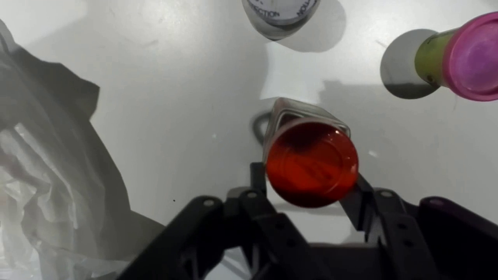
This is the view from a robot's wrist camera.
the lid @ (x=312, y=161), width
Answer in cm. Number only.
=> 4.3
